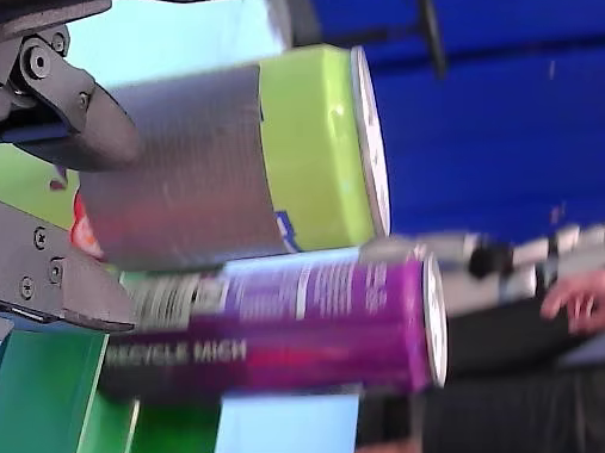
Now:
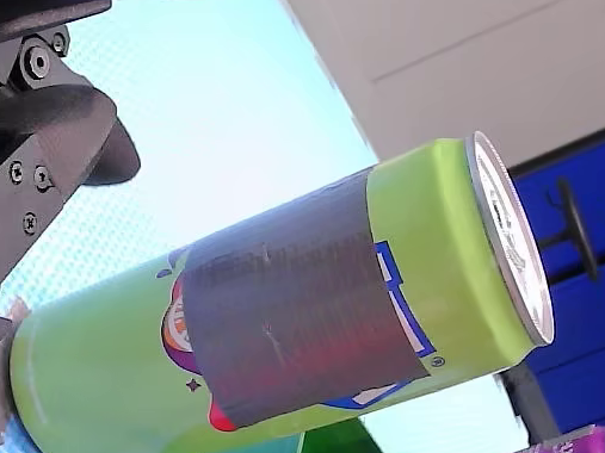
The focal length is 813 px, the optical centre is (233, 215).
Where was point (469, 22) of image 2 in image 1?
out of view
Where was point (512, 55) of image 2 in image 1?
out of view
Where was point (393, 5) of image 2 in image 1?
out of view
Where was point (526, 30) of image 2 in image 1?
out of view
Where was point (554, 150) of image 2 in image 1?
out of view
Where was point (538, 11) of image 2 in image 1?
out of view
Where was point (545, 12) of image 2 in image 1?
out of view
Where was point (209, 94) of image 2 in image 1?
out of view
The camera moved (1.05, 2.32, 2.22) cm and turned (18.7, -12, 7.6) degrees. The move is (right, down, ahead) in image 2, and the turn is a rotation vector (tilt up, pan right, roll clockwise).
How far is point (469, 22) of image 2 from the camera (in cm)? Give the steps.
Same point in image 1: out of view, so can't triangulate
Estimated depth ≈ 222.9 cm
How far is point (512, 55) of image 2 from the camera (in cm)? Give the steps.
Same point in image 1: out of view, so can't triangulate
Estimated depth ≈ 223.1 cm
